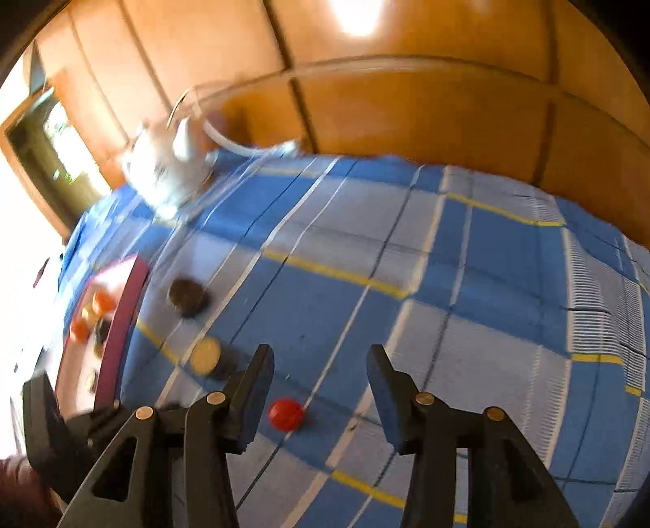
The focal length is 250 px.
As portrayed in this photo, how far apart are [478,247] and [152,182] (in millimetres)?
503

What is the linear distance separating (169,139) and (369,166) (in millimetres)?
351

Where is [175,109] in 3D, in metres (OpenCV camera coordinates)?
(-0.349, -0.419, 0.417)

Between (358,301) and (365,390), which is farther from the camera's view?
(358,301)

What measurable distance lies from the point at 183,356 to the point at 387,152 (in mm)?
404

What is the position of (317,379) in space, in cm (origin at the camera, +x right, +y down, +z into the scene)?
(-0.2, 7.6, 18.7)

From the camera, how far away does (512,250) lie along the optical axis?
0.203 m

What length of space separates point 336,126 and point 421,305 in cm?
32.5

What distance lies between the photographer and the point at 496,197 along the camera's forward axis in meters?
0.247

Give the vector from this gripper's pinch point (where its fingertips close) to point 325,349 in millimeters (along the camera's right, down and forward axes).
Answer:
(3, 18, 71)

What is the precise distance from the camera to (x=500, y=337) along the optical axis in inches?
6.46

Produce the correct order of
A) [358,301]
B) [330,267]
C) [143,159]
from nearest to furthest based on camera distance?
1. [358,301]
2. [330,267]
3. [143,159]

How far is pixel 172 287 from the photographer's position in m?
0.239

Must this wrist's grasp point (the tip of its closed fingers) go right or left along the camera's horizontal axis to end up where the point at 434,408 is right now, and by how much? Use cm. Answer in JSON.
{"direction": "right", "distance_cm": 3.9}

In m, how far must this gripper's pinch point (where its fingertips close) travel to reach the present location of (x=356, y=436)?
0.082

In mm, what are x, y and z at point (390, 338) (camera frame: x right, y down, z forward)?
(57, 44, 192)

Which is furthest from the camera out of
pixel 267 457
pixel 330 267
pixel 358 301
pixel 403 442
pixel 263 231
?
pixel 263 231

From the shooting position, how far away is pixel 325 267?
24.8cm

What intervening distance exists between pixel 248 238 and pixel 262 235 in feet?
0.062

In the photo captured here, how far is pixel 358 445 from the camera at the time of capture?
150 millimetres

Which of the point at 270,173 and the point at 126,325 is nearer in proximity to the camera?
the point at 126,325

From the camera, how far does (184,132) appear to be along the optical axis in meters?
0.323

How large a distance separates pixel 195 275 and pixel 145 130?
1.071 feet

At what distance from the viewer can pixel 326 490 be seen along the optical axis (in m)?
0.132

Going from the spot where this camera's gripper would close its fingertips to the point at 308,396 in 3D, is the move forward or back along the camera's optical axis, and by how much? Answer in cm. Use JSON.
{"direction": "forward", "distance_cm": 5.1}

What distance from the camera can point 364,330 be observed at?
0.201 meters
